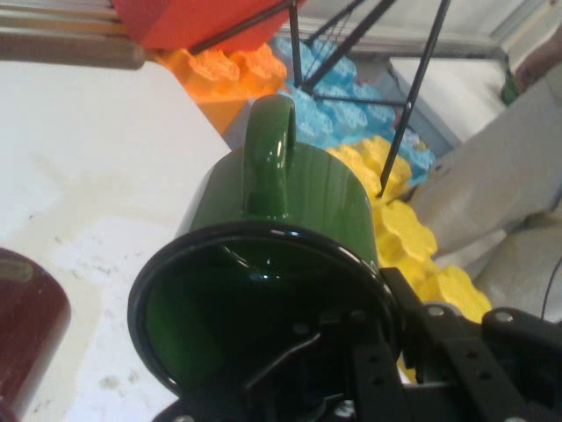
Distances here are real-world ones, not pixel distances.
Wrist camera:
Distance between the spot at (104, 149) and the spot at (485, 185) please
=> 661 millimeters.
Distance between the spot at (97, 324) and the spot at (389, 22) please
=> 1462 millimeters.
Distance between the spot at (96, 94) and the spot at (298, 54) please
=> 462 millimeters.
